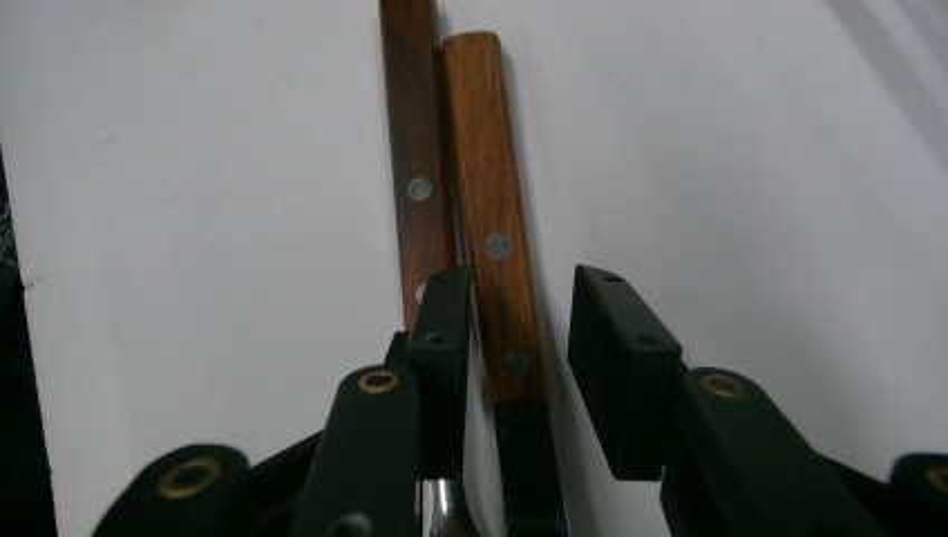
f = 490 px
Can you estimate how wide the brown riveted handle @ (488, 184) actually is?

1.1 centimetres.

